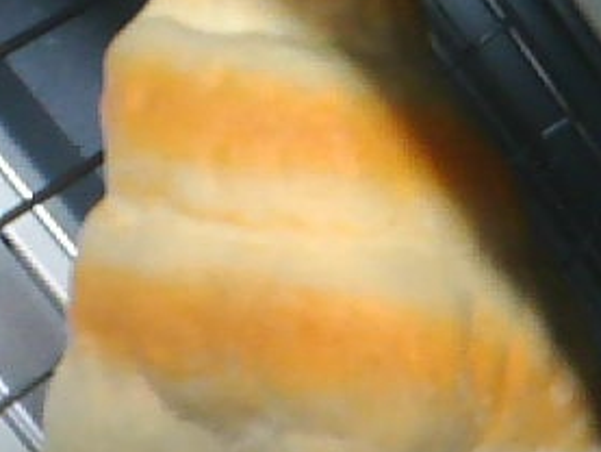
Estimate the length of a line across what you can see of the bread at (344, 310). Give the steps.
True size ≈ 6.8 cm
Endpoints: (47, 447), (528, 227)
Size in pixels = √((528 − 47)² + (447 − 227)²) = 529 px
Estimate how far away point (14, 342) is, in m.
0.21
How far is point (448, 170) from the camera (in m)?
0.14
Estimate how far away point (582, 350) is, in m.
0.14
